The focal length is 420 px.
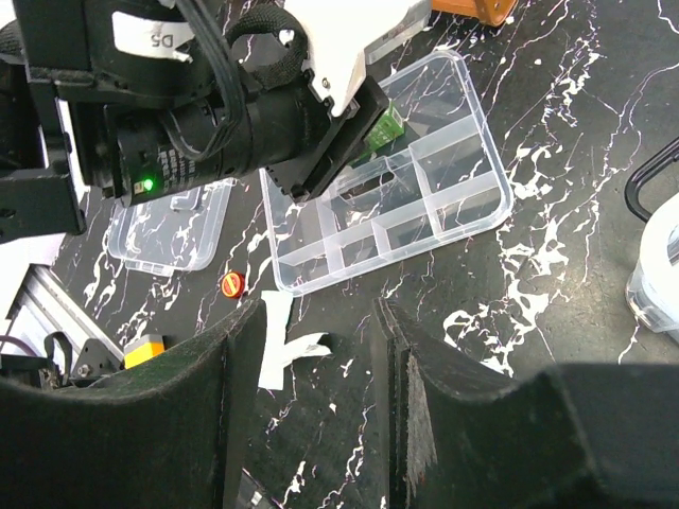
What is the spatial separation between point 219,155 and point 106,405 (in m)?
0.180

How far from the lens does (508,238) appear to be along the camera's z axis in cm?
30.0

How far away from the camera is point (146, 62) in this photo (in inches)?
6.19

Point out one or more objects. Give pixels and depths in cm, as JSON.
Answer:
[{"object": "lid", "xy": [171, 228], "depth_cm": 49.1}]

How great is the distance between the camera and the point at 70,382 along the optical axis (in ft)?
1.397

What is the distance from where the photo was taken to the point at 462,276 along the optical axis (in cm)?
31.1

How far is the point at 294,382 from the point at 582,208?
0.263m

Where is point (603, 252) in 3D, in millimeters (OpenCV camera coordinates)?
(171, -4, 269)

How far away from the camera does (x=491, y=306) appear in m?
0.296

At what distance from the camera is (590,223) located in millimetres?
276

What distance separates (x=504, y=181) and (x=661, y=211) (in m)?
0.157

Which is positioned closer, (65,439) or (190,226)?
(65,439)

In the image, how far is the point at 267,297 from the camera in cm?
39.3

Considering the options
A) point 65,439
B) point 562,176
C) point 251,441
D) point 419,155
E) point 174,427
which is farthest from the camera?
point 251,441

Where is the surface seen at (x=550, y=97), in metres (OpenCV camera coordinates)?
(0.155, -0.120, 0.306)

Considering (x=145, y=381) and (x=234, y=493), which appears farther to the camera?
(x=234, y=493)

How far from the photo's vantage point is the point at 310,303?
1.225 ft

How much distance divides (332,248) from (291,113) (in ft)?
0.519
